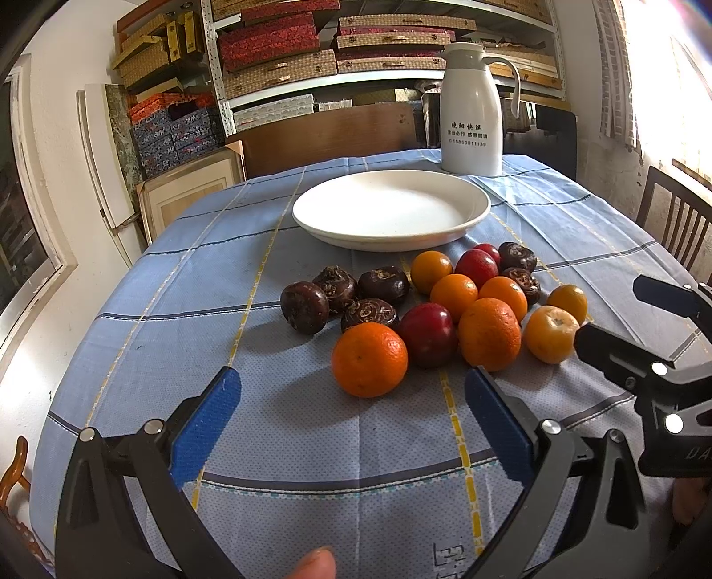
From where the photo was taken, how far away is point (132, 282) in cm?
33.1

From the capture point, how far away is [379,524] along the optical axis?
0.325 ft

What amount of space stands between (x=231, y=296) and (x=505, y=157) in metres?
0.709

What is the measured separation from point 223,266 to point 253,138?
42.38 inches

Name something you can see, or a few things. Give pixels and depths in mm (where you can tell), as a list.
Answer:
- oranges (369, 358): 146 mm
- dark water chestnuts (305, 307)
- white glazed plate (471, 196): 338 mm
- red plums (428, 334): 160 mm

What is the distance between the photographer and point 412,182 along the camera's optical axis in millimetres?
423

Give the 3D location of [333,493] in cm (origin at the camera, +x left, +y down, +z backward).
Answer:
(1.0, 10.5, -11.6)

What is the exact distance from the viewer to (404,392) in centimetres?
16.2

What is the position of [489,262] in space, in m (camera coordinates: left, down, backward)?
(-0.113, -0.025, -0.204)

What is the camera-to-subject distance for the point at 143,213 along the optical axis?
1.103m

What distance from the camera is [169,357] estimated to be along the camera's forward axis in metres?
0.210

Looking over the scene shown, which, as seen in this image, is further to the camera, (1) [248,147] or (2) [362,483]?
(1) [248,147]

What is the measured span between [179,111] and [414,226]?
1.557 meters

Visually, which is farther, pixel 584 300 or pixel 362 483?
pixel 584 300

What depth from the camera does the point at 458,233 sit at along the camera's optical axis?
252mm

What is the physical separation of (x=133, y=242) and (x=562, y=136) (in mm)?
2445

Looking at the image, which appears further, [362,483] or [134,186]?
[134,186]

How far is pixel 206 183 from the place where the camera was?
1.110 m
